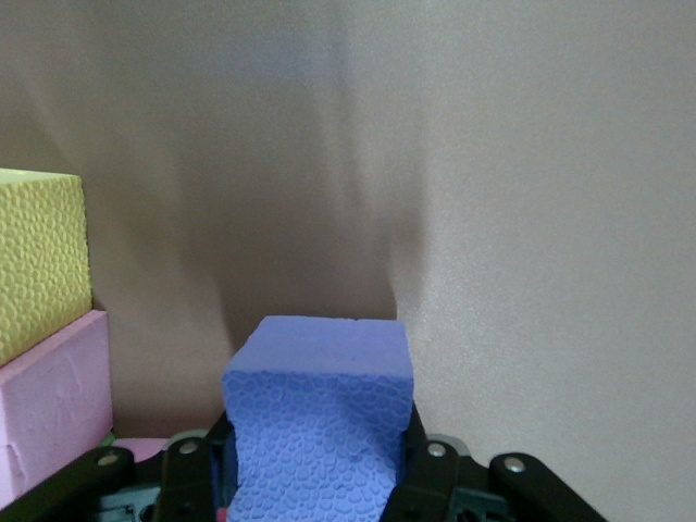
larger camera distance the spot at column 337, row 138 or the purple block at column 321, row 419: The spot at column 337, row 138.
the spot at column 472, row 346 depth estimate: 19 cm.
the spot at column 101, row 98 to the yellow block at column 38, row 261 straight line: 7 cm.
sensor-to-yellow block at column 38, row 261 distance: 15 cm.
farther from camera (the spot at column 101, row 98 vs the spot at column 149, row 477): The spot at column 101, row 98.
